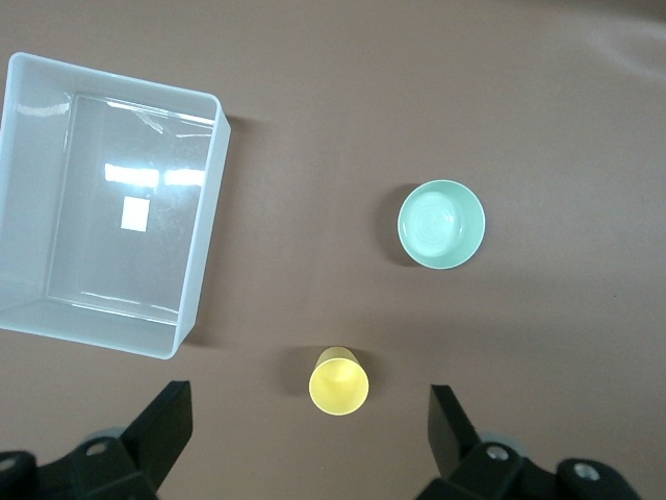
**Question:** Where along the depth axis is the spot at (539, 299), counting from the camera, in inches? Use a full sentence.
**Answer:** From the viewpoint of this photo, the spot at (539, 299) is 23.8 inches away.

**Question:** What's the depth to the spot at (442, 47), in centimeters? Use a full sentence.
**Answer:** The estimated depth of the spot at (442, 47) from the camera is 57.1 centimeters.

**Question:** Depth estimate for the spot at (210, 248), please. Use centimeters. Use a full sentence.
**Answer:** In this image, the depth of the spot at (210, 248) is roughly 58.0 centimeters.

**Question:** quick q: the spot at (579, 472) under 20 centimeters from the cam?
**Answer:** yes

